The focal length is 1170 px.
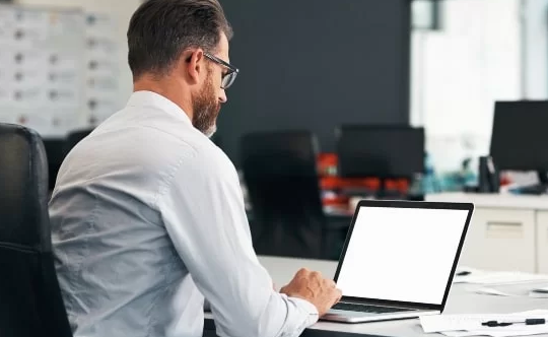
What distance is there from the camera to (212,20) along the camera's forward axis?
2.25m

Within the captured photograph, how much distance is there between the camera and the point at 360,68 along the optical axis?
7.22 metres

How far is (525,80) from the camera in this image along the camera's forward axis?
6.83 m

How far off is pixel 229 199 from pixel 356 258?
2.04 feet

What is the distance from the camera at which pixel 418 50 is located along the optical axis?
709 centimetres

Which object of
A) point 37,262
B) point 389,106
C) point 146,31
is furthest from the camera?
point 389,106

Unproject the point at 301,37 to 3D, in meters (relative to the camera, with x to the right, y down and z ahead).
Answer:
(0.18, -0.85, 7.52)

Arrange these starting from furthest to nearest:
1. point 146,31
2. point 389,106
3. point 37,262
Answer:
point 389,106 > point 146,31 > point 37,262

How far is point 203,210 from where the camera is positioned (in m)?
2.03

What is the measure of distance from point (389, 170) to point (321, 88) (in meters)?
1.24

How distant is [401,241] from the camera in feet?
8.26

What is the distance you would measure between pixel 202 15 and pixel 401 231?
0.67 metres

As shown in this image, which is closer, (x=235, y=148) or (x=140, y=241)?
(x=140, y=241)

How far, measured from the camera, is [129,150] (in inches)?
82.5

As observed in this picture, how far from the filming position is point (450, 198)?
4515 millimetres

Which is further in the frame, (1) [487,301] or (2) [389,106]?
(2) [389,106]

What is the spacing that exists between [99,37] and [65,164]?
577 centimetres

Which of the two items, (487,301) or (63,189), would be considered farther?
(487,301)

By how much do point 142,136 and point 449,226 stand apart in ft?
2.38

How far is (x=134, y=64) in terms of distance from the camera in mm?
2261

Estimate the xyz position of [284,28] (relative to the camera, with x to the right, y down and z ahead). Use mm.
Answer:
(69, -907, 7593)

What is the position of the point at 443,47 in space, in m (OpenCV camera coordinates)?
(1.03, -0.74, 7.05)

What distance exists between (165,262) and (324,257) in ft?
12.8
